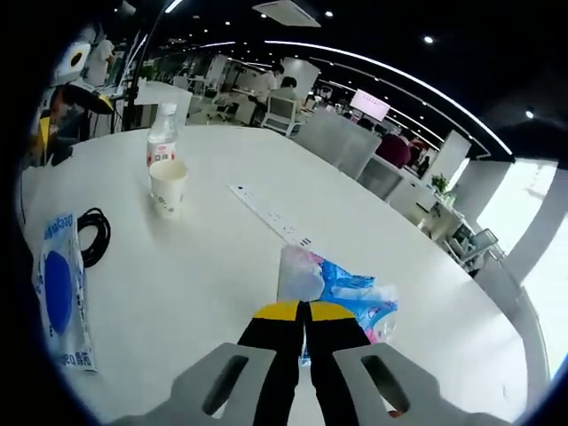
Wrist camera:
- the table at x=213, y=293 depth (from camera): 21.7 centimetres.
- the spot at x=334, y=143 compared to the spot at x=201, y=245, nearer: The spot at x=201, y=245.
- the spot at x=318, y=199 depth from viewpoint: 54.9 centimetres.
- distance camera to the spot at x=414, y=327: 28.6 centimetres.
- the spot at x=274, y=263 depth (from camera): 30.2 centimetres.
- viewer distance to the spot at x=158, y=335: 13.7 centimetres.
- the spot at x=362, y=112 depth estimate: 250.4 centimetres.
